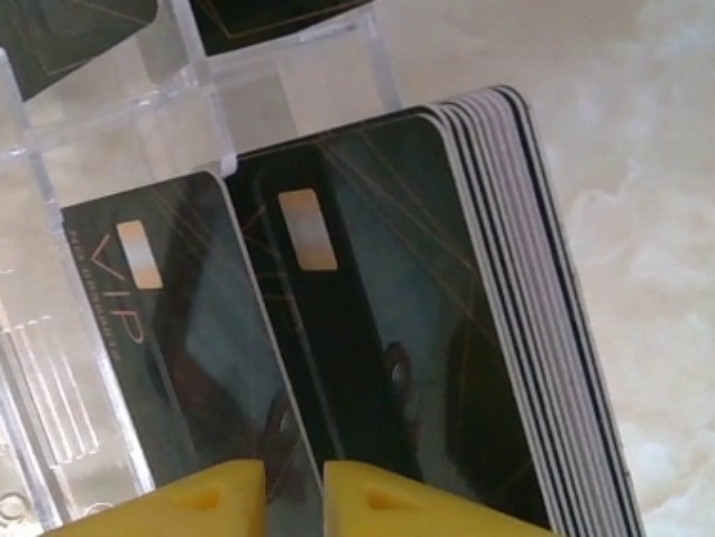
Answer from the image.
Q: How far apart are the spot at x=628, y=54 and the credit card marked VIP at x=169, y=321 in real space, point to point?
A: 15.6 centimetres
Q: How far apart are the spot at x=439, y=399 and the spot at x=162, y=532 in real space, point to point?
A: 3.5 centimetres
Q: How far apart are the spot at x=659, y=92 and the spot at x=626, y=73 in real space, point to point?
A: 1.2 centimetres
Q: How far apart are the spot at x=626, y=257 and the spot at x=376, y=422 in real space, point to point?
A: 14.1 centimetres
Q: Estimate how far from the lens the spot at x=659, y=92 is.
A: 21.3 centimetres
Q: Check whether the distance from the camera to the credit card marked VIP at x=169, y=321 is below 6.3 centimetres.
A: No
